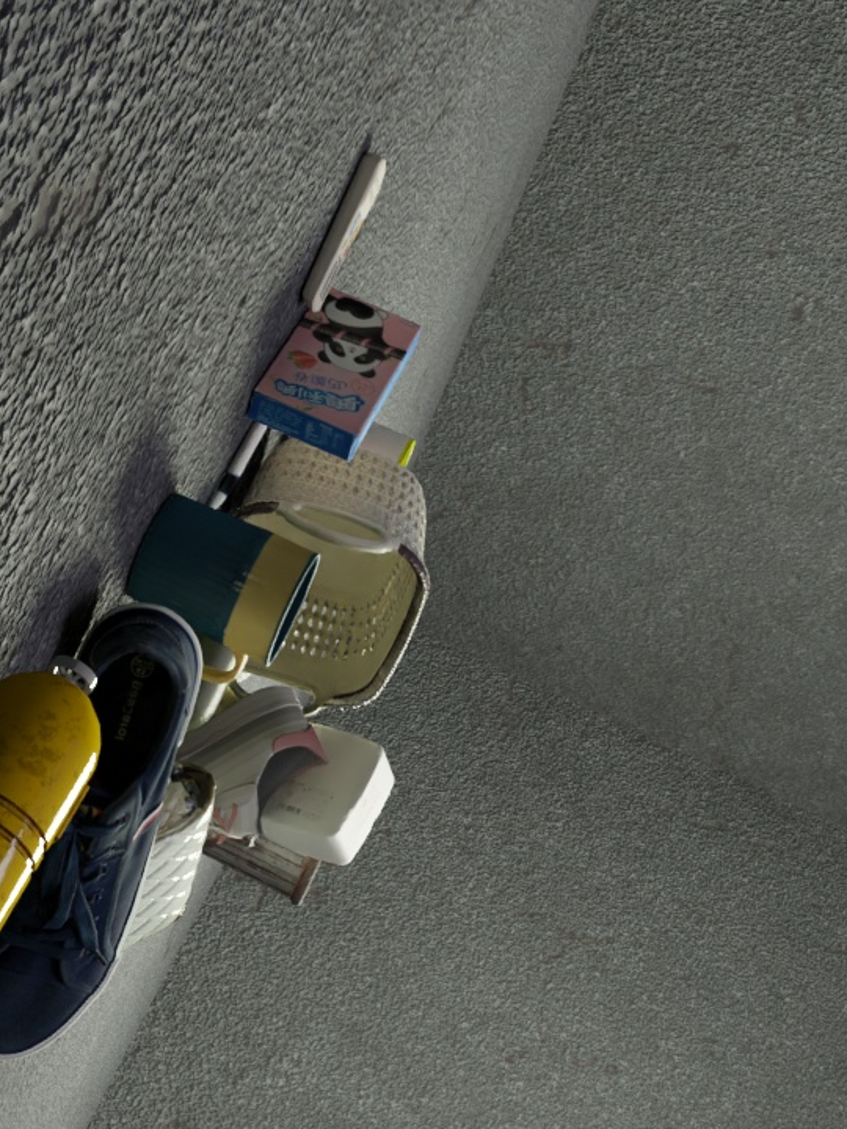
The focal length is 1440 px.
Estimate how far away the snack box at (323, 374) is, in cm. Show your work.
Edge pixels: (369, 303), (293, 438)
Real size ≈ 12.1 cm
Apparent size = √((369 − 293)² + (438 − 303)²) = 155 px
Depth = focal length × real size / apparent size = 1440 × 12.1 / 155 = 112.4 cm
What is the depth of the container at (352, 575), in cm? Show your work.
Edge pixels: (311, 447), (312, 709)
Real size ≈ 22.8 cm
Apparent size = √((312 − 311)² + (709 − 447)²) = 262 px
Depth = focal length × real size / apparent size = 1440 × 22.8 / 262 = 125.3 cm
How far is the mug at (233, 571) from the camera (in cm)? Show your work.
Edge pixels: (141, 539), (297, 617)
Real size ≈ 11.7 cm
Apparent size = √((297 − 141)² + (617 − 539)²) = 174 px
Depth = focal length × real size / apparent size = 1440 × 11.7 / 174 = 96.8 cm
